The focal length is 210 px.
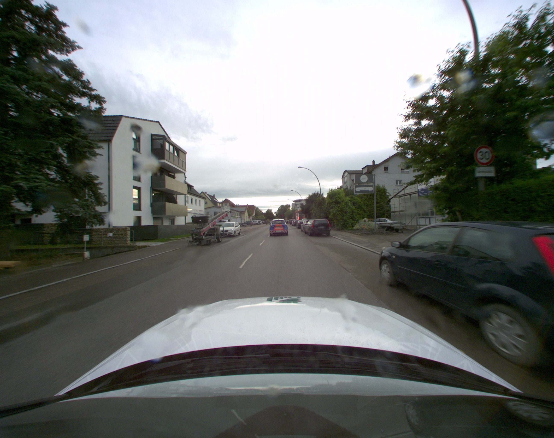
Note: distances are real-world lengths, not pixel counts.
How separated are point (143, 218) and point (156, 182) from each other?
4042 mm

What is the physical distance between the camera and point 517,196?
16.8 ft

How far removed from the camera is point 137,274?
20.8ft

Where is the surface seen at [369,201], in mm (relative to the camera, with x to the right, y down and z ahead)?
(13914, -2566, 32582)

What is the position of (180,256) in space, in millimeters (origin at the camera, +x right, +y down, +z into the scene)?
(-4615, 1769, 9568)

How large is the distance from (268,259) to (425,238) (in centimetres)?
523

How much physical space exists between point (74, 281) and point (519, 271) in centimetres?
937

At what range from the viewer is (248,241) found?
14627 millimetres

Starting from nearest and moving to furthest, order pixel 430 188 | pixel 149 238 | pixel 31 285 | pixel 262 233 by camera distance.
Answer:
pixel 31 285
pixel 430 188
pixel 149 238
pixel 262 233

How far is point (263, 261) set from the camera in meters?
7.34

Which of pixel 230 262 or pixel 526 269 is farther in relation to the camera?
pixel 230 262

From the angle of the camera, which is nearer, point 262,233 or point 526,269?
point 526,269

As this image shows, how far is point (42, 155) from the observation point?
7279 mm

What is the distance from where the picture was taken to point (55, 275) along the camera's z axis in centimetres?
650

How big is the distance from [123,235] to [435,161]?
16823mm

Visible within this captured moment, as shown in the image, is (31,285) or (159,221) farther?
(159,221)

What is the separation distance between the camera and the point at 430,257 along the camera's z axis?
329 centimetres

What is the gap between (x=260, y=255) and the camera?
8.57m

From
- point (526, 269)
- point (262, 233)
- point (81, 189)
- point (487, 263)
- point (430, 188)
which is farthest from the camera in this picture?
point (262, 233)

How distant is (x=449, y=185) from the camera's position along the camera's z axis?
7.27 metres

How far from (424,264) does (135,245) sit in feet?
46.8

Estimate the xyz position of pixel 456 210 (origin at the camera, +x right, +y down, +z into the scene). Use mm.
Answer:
(5785, -233, 6819)

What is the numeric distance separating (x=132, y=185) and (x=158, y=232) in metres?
5.94
